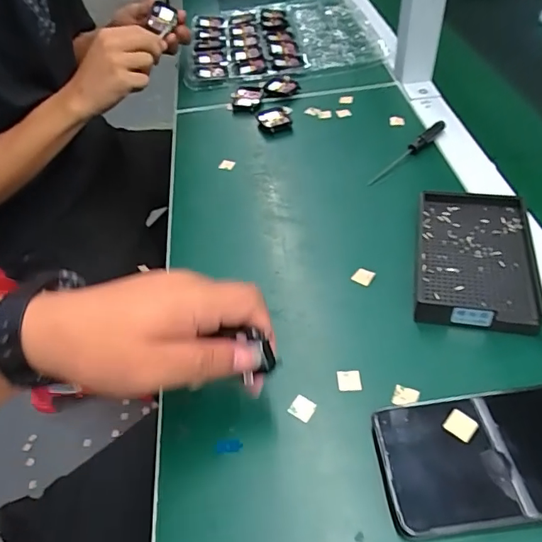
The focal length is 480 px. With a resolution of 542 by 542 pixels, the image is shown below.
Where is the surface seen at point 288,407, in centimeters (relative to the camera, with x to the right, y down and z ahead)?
(1.2, 9.5, 33.6)

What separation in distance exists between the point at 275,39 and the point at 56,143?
371 millimetres

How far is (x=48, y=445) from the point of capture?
3.657ft

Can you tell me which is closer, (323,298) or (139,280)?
(139,280)

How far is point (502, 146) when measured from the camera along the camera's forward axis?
32.40 inches

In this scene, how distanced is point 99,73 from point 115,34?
0.188ft

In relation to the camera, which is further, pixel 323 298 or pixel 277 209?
pixel 277 209

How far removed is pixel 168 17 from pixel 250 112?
20.7cm

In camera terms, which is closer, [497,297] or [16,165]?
[497,297]

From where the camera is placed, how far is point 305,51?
72.7 cm

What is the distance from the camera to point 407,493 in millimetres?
279

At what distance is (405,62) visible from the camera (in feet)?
2.054

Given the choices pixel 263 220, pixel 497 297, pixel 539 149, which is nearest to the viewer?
pixel 497 297

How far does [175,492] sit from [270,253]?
21.9 centimetres

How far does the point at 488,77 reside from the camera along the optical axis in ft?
2.322

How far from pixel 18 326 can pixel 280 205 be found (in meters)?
0.287

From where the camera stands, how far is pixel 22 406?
3.699 feet

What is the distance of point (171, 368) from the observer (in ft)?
0.890

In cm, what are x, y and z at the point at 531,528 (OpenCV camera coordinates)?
(14.7, 14.5, 27.2)

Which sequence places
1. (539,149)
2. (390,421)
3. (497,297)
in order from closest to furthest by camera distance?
(390,421) → (497,297) → (539,149)

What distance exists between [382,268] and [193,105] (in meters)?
0.383

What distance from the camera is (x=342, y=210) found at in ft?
1.564

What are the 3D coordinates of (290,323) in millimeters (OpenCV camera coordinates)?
(15, 42, 388)
